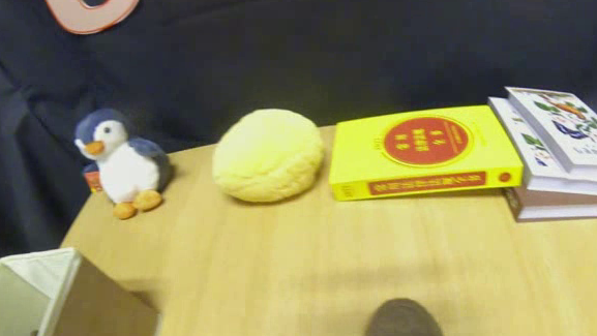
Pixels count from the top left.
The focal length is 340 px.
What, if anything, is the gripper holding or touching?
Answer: Nothing that can be seen.
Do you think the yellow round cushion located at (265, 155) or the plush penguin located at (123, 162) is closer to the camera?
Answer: yellow round cushion
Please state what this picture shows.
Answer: The picture shows a plush penguin, a round yellow plush object, a thick yellow book and a stack of other books on a light wooden table in front of a dark cloth.
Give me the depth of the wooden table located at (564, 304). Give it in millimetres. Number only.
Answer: 267
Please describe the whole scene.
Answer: A light wooden table stands before a dark fabric backdrop, with a blue and white plush penguin on the left and a round, soft yellow object beside it. Further right are a thick yellow book with a red emblem and a stack of books with pale illustrated covers. An open-topped, light-coloured container is partly visible in the lower left corner, and a dark rounded object appears at the bottom edge.
